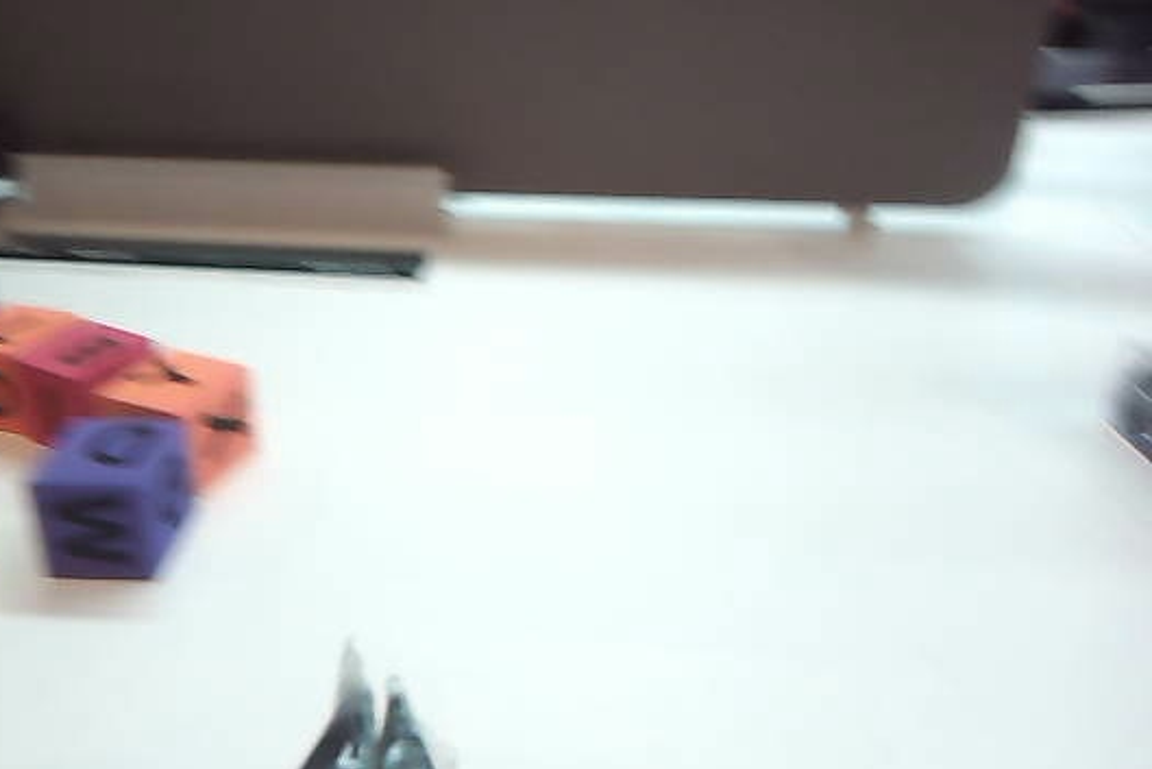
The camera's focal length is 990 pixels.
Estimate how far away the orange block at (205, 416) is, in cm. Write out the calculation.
Actual span ≈ 7.1 cm
Edges: (133, 364), (251, 450)
Apparent span = √((251 − 133)² + (450 − 364)²) = 146 px
Depth = focal length × actual span ÷ apparent span = 990 × 7.1 ÷ 146 = 48.1 cm
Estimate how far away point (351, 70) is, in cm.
77.4
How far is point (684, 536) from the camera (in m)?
0.44
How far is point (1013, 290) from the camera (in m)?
0.66
